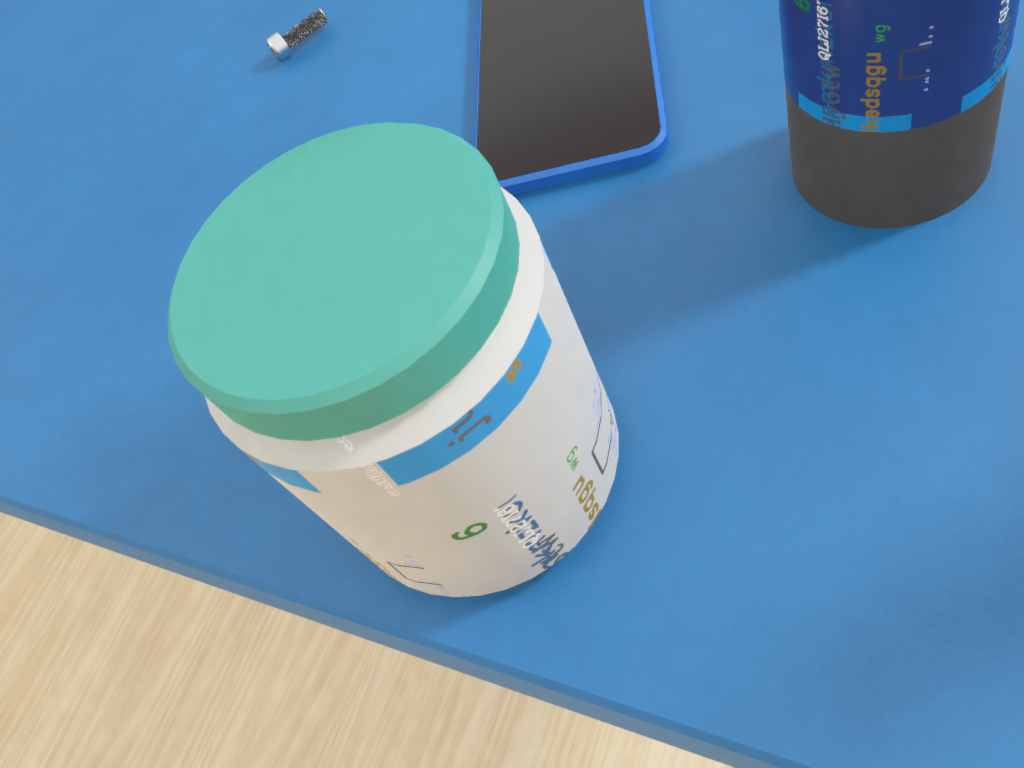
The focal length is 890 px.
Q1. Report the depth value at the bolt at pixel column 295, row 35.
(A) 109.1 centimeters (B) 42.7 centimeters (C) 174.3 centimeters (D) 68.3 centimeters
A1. B

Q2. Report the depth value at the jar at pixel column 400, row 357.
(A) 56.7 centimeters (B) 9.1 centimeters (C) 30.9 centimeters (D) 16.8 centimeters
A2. D

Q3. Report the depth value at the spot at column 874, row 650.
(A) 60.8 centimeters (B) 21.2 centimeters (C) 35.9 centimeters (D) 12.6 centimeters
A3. B

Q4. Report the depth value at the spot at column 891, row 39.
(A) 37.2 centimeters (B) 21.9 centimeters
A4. B

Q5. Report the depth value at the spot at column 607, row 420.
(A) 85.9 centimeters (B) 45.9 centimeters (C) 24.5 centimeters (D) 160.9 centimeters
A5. C

